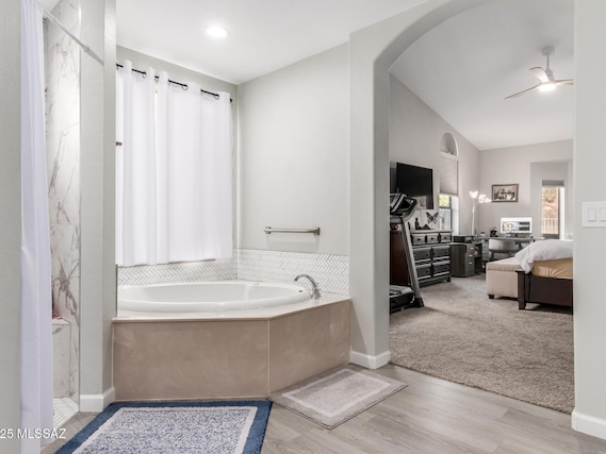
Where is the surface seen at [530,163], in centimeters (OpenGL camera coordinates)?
(501, 140, -845)

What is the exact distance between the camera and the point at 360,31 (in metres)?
2.86

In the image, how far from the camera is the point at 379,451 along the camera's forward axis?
1.78m

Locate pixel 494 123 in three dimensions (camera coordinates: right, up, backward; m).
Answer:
(3.68, 1.98, -7.39)

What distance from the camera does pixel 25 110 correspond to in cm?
144

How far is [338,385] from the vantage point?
2.50 m

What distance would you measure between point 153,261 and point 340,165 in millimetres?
1755

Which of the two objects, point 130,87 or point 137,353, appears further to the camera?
point 130,87

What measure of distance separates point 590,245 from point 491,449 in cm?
107

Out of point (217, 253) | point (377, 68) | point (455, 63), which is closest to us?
point (377, 68)

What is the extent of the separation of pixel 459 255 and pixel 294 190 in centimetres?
490

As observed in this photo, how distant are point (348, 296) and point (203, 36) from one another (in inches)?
89.7

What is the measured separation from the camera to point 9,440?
115 cm

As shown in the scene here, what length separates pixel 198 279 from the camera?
3744mm

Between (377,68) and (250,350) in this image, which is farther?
(377,68)

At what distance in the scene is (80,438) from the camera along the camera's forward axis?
1.91 m

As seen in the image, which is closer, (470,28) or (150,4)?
(150,4)

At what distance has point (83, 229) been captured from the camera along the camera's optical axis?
7.29 ft

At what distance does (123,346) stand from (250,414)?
2.75 feet

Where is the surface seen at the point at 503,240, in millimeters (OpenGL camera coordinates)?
(3990, -276, -7682)

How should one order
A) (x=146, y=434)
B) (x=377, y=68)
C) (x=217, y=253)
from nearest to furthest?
(x=146, y=434), (x=377, y=68), (x=217, y=253)

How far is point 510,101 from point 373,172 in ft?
16.0

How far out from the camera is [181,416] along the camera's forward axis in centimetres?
211
